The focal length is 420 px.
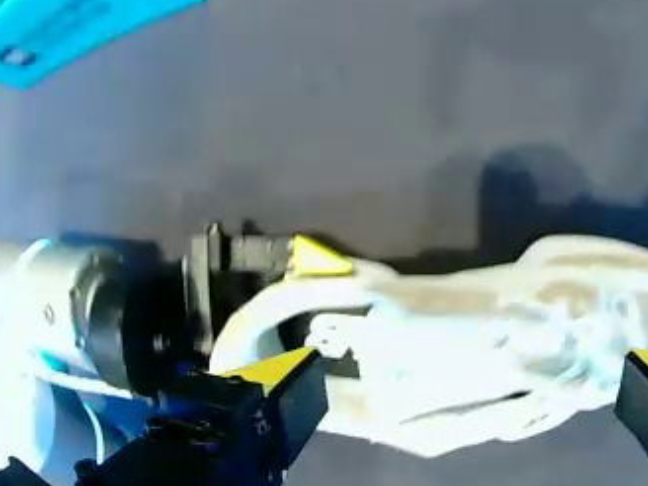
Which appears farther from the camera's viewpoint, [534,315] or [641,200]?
[641,200]

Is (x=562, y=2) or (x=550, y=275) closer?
(x=550, y=275)

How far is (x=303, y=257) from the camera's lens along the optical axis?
0.252 meters

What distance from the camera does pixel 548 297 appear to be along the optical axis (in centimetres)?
16.6

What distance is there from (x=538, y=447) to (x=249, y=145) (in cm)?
31.3

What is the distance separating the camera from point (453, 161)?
0.838ft

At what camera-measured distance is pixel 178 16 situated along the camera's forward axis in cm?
33.2

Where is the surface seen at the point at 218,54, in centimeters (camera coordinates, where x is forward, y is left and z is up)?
(31.6, 9.8, 14.8)

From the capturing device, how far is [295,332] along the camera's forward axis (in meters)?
0.278

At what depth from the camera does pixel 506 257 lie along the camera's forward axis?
0.819 ft

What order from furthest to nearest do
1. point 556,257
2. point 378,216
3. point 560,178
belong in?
point 378,216 → point 560,178 → point 556,257

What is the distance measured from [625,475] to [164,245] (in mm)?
427

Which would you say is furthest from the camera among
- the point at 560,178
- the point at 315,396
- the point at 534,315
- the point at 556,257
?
the point at 560,178

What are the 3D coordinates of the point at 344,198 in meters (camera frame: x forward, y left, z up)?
(0.285, -0.014, 0.030)

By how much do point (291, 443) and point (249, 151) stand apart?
247 millimetres

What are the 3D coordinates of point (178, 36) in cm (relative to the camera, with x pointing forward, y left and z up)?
(33.2, 14.7, 17.5)

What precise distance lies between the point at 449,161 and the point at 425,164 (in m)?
0.016

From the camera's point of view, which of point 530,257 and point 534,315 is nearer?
point 534,315

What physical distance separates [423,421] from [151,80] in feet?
1.155

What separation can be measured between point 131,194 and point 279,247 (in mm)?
197

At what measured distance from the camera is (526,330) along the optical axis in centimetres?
17.0

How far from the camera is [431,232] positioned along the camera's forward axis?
266 mm

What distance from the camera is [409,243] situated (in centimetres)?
27.2
